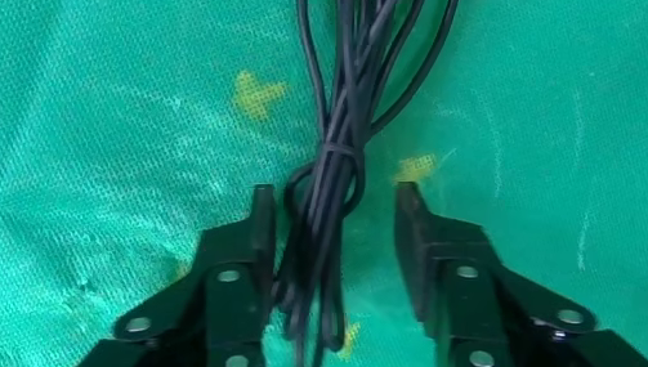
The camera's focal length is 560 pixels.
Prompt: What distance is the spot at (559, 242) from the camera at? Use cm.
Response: 19.7 cm, roughly.

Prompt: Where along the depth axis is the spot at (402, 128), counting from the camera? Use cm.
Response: Somewhere near 17.4 cm.

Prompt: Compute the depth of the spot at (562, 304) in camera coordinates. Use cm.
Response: That's 11.9 cm.

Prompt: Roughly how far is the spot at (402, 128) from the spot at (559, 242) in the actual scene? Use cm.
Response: About 7.3 cm apart.

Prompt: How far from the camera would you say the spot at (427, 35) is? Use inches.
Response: Somewhere near 6.6 in.

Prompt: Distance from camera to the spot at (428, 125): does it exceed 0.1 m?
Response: yes

